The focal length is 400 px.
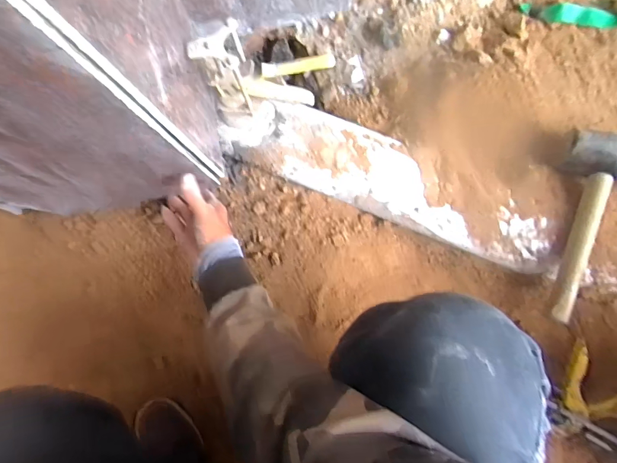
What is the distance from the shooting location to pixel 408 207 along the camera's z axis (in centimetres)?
65.9

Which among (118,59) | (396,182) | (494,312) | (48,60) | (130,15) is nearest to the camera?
(48,60)

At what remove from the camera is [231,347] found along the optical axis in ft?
1.406

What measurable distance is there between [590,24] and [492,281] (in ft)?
1.465

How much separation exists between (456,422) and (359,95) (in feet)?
1.857

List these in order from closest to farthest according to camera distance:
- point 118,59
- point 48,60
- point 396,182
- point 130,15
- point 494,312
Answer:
point 48,60 → point 118,59 → point 130,15 → point 494,312 → point 396,182

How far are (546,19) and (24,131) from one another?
0.794 metres

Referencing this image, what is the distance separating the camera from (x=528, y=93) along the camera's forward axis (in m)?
0.689

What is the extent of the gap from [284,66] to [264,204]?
9.52 inches

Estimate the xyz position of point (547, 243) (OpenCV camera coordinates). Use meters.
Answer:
(0.358, 0.018, 0.668)

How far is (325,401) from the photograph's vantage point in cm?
35.7

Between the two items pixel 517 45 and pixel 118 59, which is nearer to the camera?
pixel 118 59

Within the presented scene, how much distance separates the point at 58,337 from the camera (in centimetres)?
67.2

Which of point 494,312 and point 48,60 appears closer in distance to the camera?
point 48,60

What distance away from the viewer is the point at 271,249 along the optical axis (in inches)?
27.66

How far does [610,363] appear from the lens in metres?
0.699

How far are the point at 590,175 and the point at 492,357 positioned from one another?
0.476 metres

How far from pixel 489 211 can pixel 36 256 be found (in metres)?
0.785

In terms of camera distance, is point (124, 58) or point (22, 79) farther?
point (124, 58)

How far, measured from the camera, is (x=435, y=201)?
0.655 m

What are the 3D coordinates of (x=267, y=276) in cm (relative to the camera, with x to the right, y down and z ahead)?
(-7.7, 7.9, 69.9)

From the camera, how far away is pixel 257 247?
702 mm

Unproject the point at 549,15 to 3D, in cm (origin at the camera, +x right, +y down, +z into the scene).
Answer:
(38.7, -35.4, 71.6)
